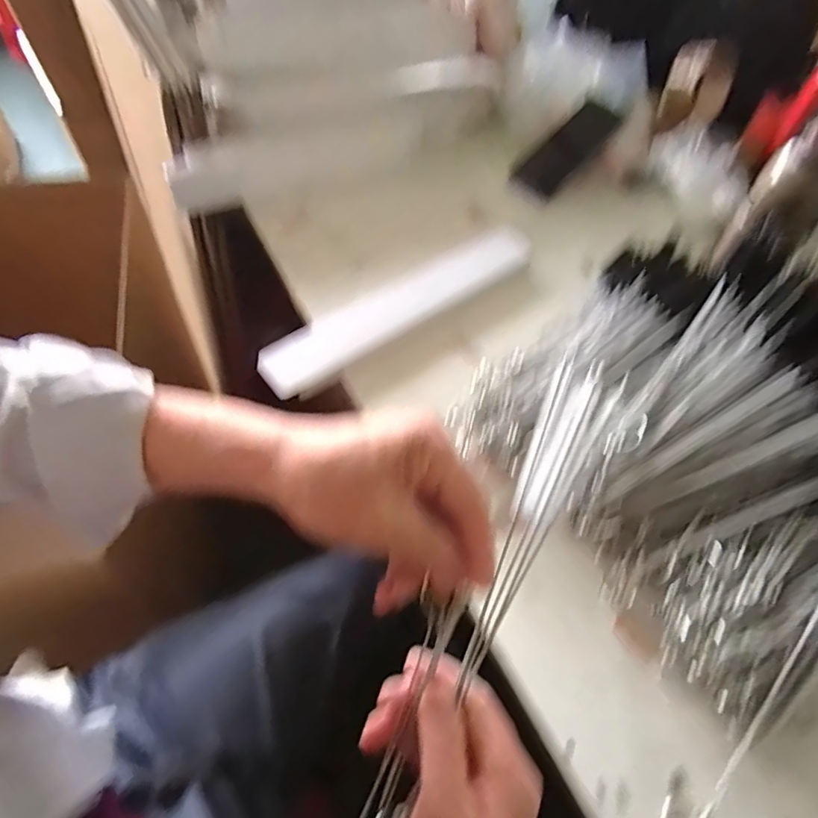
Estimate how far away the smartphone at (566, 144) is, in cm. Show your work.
Opposite edges: (525, 189), (612, 110)
True size parallel to the image plane ≈ 15.5 cm
Apparent size = √((612 - 525)² + (189 - 110)²) = 118 px
Focal length ≈ 520 px
Depth = focal length × true size / apparent size = 520 × 15.5 / 118 = 68.3 cm
